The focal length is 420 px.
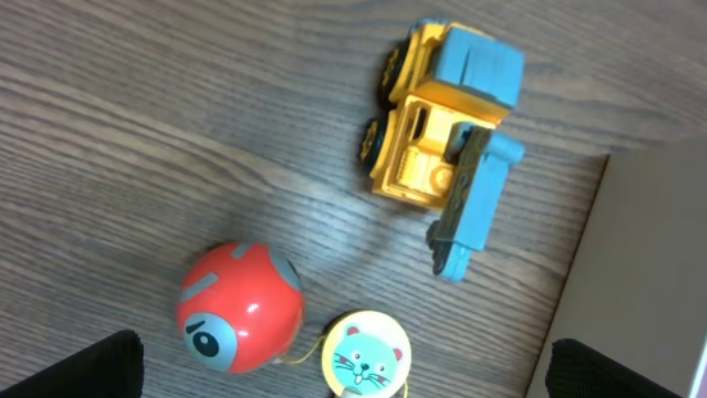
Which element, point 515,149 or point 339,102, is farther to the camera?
point 339,102

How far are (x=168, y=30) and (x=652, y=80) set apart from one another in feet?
0.999

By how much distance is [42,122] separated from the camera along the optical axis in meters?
0.211

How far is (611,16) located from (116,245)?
333mm

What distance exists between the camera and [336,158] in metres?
0.237

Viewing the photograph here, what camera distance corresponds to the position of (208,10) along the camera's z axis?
0.229 m

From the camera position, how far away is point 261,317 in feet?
0.562

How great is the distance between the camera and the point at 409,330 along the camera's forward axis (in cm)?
24.0

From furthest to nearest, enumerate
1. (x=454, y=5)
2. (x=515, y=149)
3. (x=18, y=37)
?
(x=454, y=5)
(x=18, y=37)
(x=515, y=149)

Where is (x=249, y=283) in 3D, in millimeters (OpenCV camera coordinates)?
(-44, 35, 173)

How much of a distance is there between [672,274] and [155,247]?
0.856 feet

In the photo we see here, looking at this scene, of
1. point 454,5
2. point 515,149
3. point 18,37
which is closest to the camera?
point 515,149

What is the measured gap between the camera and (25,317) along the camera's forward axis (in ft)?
0.669

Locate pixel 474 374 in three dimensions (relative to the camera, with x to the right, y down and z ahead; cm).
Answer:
(7.1, 10.4, 24.6)

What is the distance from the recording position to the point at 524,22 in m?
0.264

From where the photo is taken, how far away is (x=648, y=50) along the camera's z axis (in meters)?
0.279

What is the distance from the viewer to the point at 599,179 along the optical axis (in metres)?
0.268

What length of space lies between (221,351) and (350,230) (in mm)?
97

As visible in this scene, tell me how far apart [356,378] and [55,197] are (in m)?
0.183

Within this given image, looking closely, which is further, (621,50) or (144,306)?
(621,50)

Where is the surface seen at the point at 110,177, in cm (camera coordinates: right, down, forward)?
(-12.7, -1.1, 21.5)

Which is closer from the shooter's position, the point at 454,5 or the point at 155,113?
the point at 155,113

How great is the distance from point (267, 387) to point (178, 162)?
131mm
